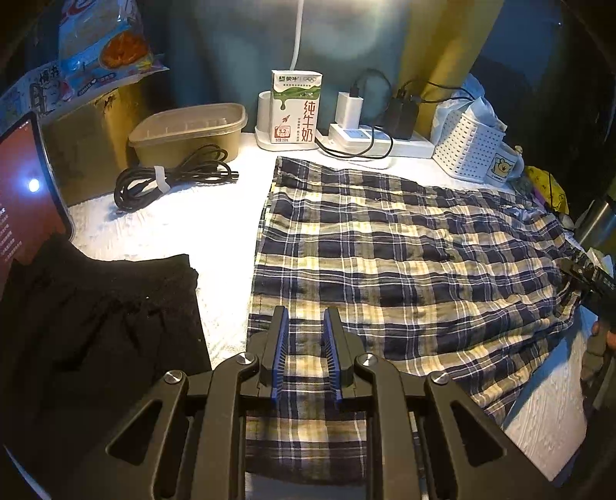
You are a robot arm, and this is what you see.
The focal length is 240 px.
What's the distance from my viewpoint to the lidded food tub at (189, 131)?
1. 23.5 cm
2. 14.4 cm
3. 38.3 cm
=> 1
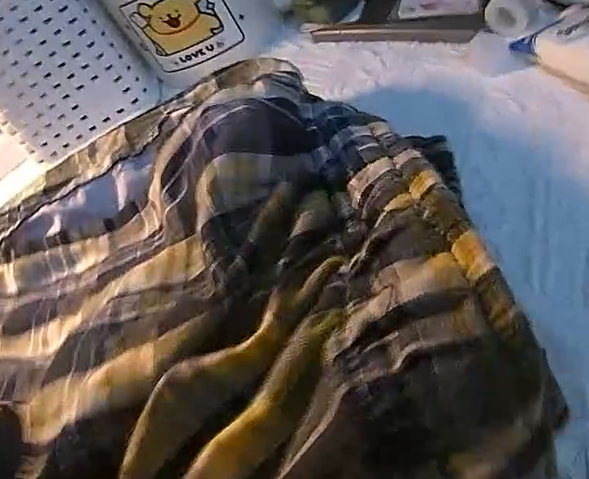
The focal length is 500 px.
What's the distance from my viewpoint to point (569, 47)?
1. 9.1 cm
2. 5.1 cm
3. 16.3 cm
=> 3
